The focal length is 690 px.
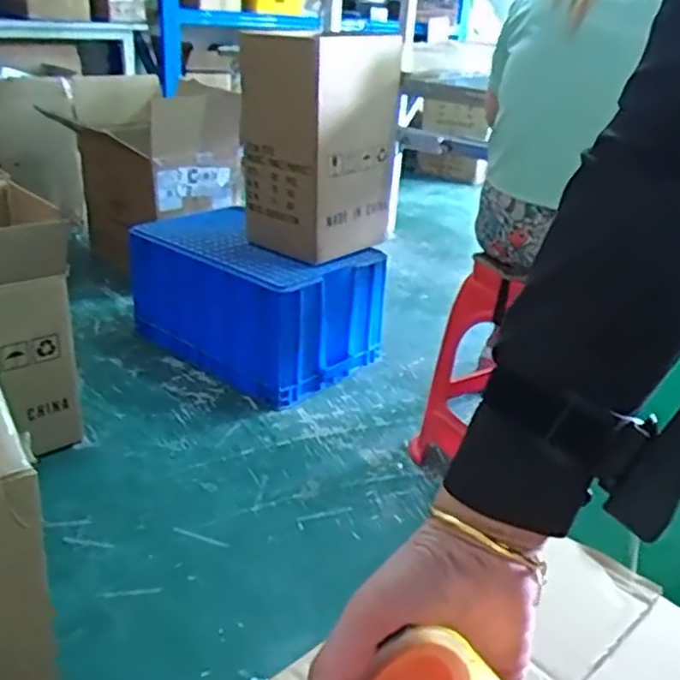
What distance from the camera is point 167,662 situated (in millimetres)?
1014

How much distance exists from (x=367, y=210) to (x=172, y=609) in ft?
3.419

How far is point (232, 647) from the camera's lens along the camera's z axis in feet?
3.428

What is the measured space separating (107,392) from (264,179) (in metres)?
0.651

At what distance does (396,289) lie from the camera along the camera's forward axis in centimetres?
244.5

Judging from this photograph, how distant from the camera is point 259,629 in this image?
1.074 meters

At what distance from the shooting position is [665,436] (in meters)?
0.339

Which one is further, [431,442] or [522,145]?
[431,442]

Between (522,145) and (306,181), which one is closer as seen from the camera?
(522,145)

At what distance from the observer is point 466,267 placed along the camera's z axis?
9.226ft

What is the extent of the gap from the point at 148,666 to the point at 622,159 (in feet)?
3.195

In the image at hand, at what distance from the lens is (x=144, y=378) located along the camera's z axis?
178.9 cm

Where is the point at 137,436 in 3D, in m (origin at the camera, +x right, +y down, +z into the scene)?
(-0.452, 0.215, 1.540)

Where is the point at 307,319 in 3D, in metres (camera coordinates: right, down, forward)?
(-0.079, -0.050, 1.651)

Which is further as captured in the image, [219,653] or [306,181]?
[306,181]

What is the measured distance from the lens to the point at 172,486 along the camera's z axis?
4.552 feet

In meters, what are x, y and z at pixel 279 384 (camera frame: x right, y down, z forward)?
(-0.148, 0.108, 1.689)

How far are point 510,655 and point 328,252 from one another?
4.545 ft

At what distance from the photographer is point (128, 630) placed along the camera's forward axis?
1.055 m

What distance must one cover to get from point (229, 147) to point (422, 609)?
6.643ft

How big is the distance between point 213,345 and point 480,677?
1541 mm

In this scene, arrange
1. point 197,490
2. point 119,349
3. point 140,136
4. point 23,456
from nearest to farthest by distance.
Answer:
point 23,456 → point 197,490 → point 119,349 → point 140,136

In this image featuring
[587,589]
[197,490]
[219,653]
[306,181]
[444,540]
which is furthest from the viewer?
[306,181]
